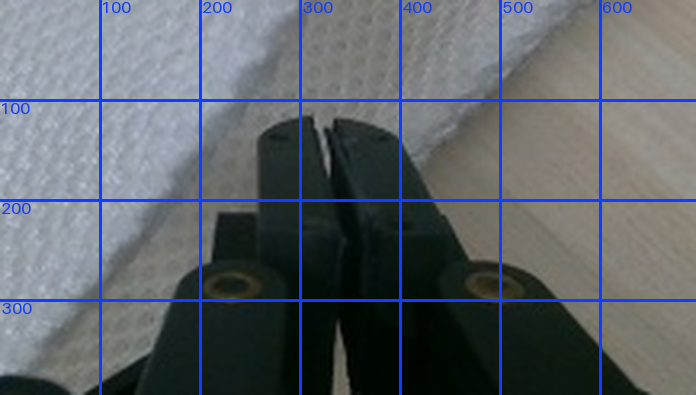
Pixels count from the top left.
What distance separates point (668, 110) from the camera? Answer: 13.2 cm.
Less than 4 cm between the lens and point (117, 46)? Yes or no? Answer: No.
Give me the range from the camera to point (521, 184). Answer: 13.0 cm.
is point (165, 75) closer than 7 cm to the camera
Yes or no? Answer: No.
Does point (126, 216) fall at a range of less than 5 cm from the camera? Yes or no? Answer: No.
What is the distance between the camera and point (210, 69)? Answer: 10.2 cm.
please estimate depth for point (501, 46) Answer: 11.1 cm.
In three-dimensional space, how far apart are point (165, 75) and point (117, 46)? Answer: 1.0 cm.
